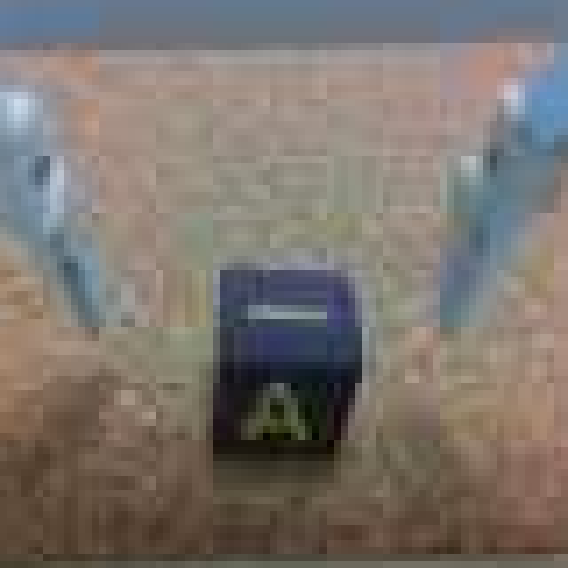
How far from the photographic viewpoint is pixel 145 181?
28.3cm

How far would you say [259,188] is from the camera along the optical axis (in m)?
0.289

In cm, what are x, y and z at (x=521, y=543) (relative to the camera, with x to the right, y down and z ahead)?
(5.8, 6.4, 18.4)

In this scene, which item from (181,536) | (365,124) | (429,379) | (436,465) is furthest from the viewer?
(365,124)

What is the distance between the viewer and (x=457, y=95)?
0.373 metres

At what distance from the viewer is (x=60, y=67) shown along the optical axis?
343mm

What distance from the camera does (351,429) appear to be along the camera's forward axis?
0.669 ft

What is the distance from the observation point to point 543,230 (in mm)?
290

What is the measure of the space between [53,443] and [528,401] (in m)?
0.134

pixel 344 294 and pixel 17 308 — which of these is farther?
pixel 17 308

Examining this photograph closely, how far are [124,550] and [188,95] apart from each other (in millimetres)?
223

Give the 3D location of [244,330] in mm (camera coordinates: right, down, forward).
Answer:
(-9, 11, 177)

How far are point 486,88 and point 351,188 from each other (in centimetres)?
13.1

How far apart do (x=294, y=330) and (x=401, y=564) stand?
61 millimetres

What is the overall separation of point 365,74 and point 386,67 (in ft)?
0.056

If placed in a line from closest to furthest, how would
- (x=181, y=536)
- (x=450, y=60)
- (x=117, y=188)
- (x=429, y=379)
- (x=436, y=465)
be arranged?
(x=181, y=536) → (x=436, y=465) → (x=429, y=379) → (x=117, y=188) → (x=450, y=60)

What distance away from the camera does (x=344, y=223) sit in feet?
0.912

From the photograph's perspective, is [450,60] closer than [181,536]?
No

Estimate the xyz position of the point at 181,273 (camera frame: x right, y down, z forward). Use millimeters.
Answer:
(-34, -3, 245)

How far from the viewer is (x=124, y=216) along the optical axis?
26.5cm

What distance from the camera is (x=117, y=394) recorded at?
0.666 feet

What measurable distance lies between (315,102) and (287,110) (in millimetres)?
17

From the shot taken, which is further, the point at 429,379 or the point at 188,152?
the point at 188,152
